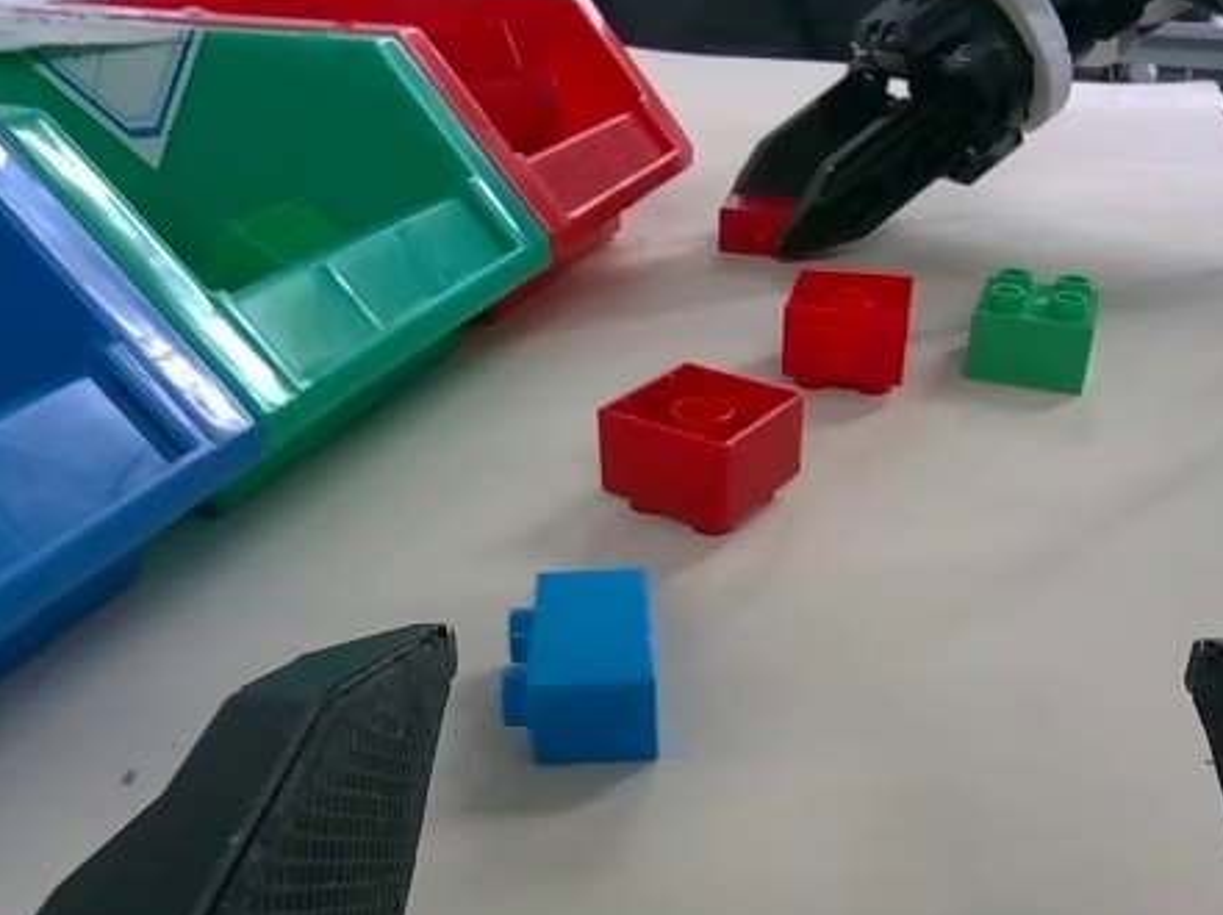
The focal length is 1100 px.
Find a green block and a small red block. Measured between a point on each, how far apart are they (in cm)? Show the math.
Green block: at (1035, 325), depth ≈ 28.9 cm
Small red block: at (752, 223), depth ≈ 38.3 cm
Offset across the image ≈ 9.5 cm
Depth offset = 38.3 - 28.9 = 9.4 cm
Total distance = √(offset across the image² + depth offset²) = √(9.5² + 9.4²) = 13.4 cm
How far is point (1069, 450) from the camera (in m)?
0.268
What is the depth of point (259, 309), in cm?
21.2
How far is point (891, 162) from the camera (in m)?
0.368
